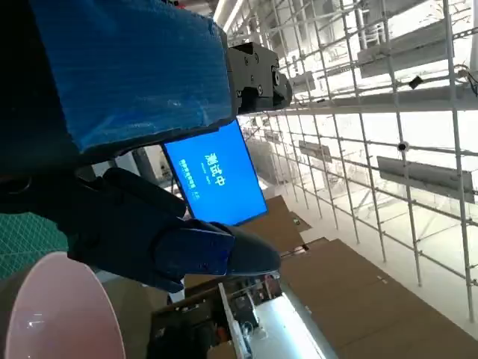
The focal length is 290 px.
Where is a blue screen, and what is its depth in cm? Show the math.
Pixel: (216, 179)
Edges: (182, 190), (253, 166)
Apparent size = √((253 - 182)² + (190 - 166)²) = 75 px
Physical size ≈ 32.1 cm
Depth = focal length × physical size / apparent size = 290 × 32.1 / 75 = 124.1 cm
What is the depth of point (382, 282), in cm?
291.2
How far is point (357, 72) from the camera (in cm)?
361.0
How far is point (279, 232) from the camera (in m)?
3.675
